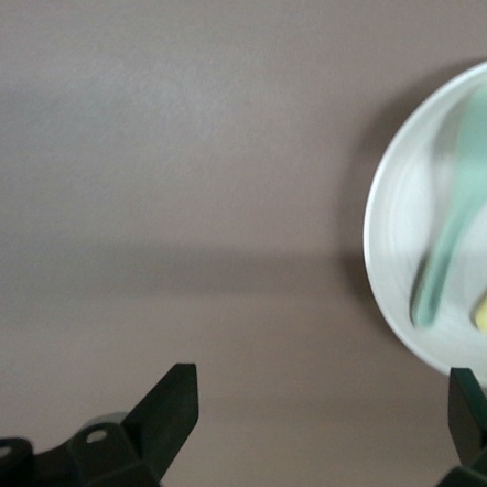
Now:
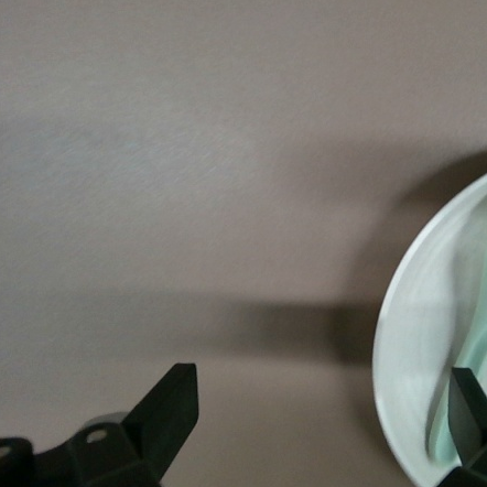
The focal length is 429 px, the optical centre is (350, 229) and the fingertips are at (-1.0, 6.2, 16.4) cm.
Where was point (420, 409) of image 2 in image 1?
[405, 285]
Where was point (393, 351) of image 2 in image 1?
[381, 235]
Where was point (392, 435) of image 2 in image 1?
[385, 309]
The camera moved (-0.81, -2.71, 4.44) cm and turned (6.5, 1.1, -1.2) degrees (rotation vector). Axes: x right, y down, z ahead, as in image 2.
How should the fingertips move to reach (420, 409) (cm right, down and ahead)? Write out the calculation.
Same point in image 1: (405, 285)
Lens distortion: small
With the camera's turn undone = (405, 285) rotated by (-6.5, -1.1, 1.2) degrees = (396, 336)
Parallax in y = 336 - 409 = -73 px
Pixels from centre = 336 - 229 = 107 px
Depth = (focal length × move down - pixels from centre × move ahead) / parallax = (429 × (-2.71) - 107 × 4.44) / (-73) = (-1162.59 - 475.08) / (-73) = -1637.67 / (-73) = 22.4 cm
Right of the camera = (x - centre x) × depth / focal length = (420 - 350) × 22.4 / 429 = 3.7 cm
Down from the camera = (y - centre y) × depth / focal length = (409 - 229) × 22.4 / 429 = 9.4 cm
From the fingertips = (right, down, depth) - fingertips = (3.7, 9.4, 22.4) - (-1.0, 6.2, 16.4) = (4.7, 3.2, 6.0) cm
Would the fingertips close on that exact spot? no
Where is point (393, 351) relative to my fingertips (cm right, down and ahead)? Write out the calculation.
Same point in image 1: (381, 235)
Lens distortion: small
With the camera's turn undone = (381, 235) rotated by (-6.5, -1.1, 1.2) degrees = (372, 284)
Parallax in y = 284 - 351 = -67 px
Pixels from centre = 284 - 229 = 55 px
Depth = (focal length × move down - pixels from centre × move ahead) / parallax = (429 × (-2.71) - 55 × 4.44) / (-67) = (-1162.59 - 244.2) / (-67) = -1406.79 / (-67) = 21.0 cm
Right of the camera = (x - centre x) × depth / focal length = (393 - 350) × 21.0 / 429 = 2.1 cm
Down from the camera = (y - centre y) × depth / focal length = (351 - 229) × 21.0 / 429 = 6.0 cm
From the fingertips = (right, down, depth) - fingertips = (2.1, 6.0, 21.0) - (-1.0, 6.2, 16.4) = (3.1, -0.2, 4.6) cm
Would the fingertips close on that exact spot? no
